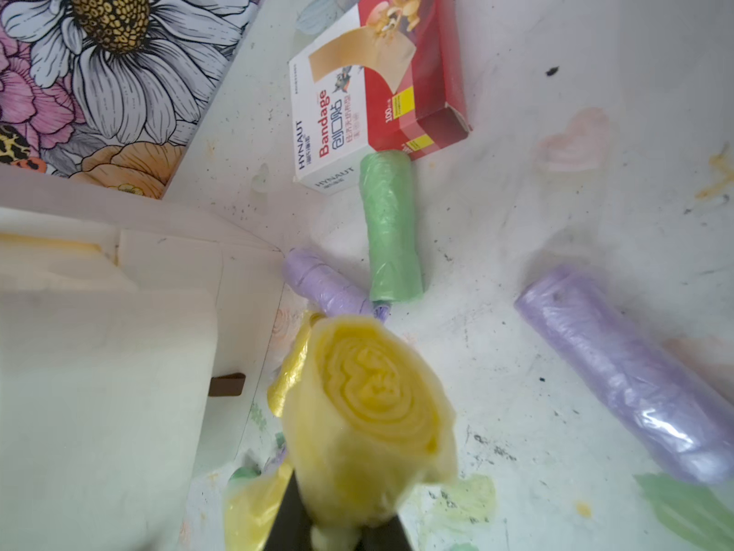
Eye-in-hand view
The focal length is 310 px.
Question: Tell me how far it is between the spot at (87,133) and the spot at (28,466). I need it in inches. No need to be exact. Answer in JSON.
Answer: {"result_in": 20}

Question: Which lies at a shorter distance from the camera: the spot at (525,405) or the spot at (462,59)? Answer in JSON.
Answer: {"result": "spot at (525,405)"}

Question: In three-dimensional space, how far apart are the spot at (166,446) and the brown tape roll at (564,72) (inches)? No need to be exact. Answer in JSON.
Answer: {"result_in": null}

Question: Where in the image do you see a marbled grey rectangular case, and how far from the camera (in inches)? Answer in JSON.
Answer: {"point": null, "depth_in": null}

